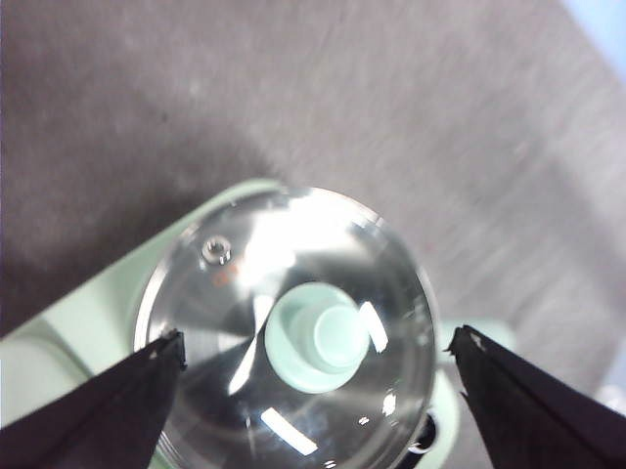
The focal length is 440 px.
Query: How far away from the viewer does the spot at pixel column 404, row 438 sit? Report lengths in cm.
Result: 22.9
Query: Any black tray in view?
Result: Nope.
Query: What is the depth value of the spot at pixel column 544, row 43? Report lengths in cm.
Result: 58.8
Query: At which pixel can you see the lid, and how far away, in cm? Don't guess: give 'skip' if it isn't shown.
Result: column 245, row 283, 21.1 cm
